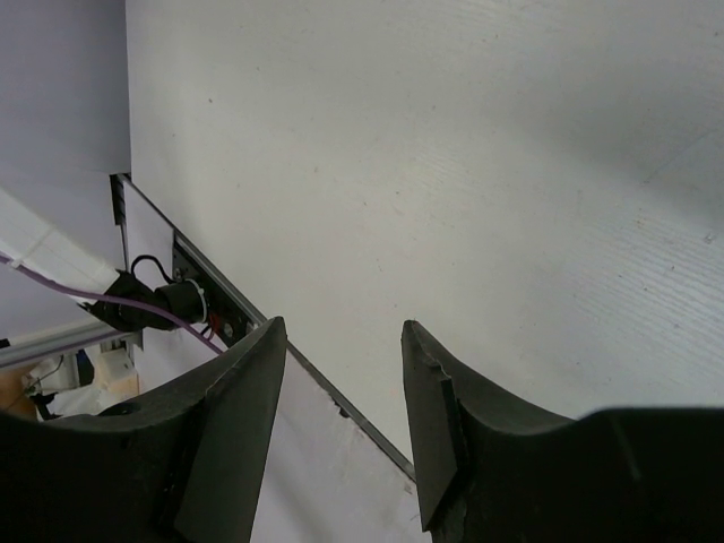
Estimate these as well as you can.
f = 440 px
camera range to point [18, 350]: 0.806 metres.
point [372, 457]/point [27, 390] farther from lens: Point [27, 390].
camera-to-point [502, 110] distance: 0.271 metres.
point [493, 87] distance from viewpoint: 0.272 metres.
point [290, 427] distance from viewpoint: 0.558 metres.
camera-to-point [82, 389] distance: 0.970 metres.
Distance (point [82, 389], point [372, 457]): 0.824 metres.
